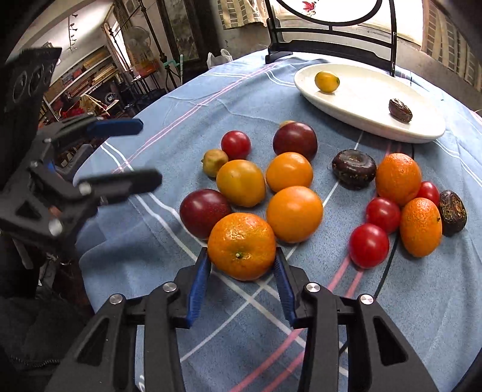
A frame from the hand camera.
Operator: If a card slides sideways across the lens and the fruit at x=240, y=180 is still visible after the large orange at x=399, y=175 is hidden, which side did the card come from, right or left? Answer in JSON.
Robot: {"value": "right"}
Operator: In image pixel coordinates, with x growing rightward, does the fruit at x=240, y=180 have a smaller x value than the large orange at x=399, y=175? Answer in JSON.
Robot: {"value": "yes"}
